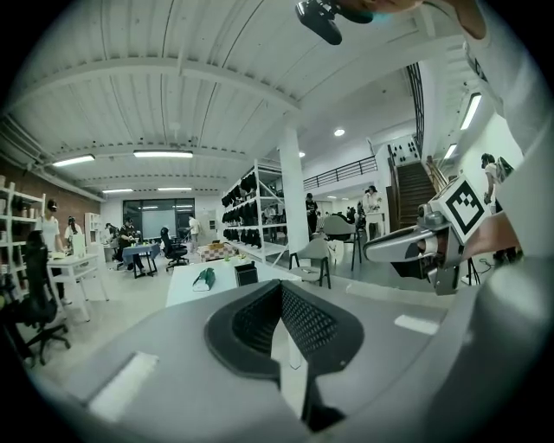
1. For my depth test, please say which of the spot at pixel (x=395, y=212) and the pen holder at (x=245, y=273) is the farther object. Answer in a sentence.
The spot at pixel (x=395, y=212), it's more distant.
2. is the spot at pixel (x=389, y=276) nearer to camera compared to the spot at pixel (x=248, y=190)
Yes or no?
yes
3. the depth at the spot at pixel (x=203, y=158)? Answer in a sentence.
Its depth is about 2.93 meters.
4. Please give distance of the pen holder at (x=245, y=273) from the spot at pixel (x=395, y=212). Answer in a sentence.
They're about 3.16 meters apart.
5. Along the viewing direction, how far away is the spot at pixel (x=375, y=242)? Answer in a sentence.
It's about 0.19 meters away.
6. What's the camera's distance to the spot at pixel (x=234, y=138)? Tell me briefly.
2.41 meters, roughly.
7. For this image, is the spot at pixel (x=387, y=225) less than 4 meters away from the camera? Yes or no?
yes
